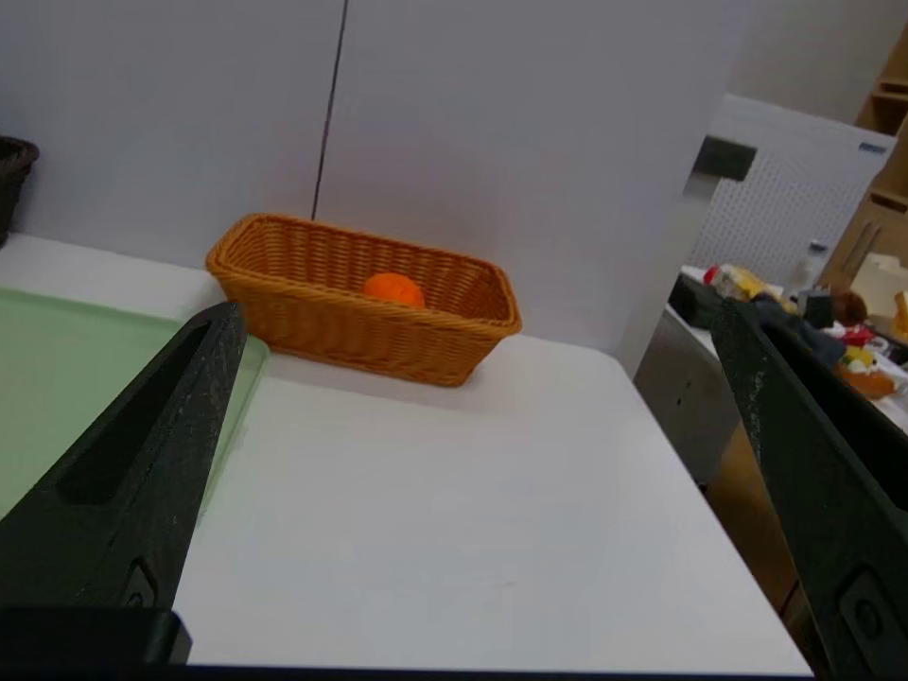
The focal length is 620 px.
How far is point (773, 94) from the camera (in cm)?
269.5
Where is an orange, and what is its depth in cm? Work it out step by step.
Pixel: (392, 287)
Edge pixels: (367, 281), (422, 294)
Size in pixels = sqrt((422 - 367)**2 + (294 - 281)**2) = 57 px
Actual size ~ 5.5 cm
Depth = focal length * actual size / size in pixels = 620 * 5.5 / 57 = 59.8 cm
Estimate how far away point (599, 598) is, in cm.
40.7
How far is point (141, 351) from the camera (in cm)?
53.9
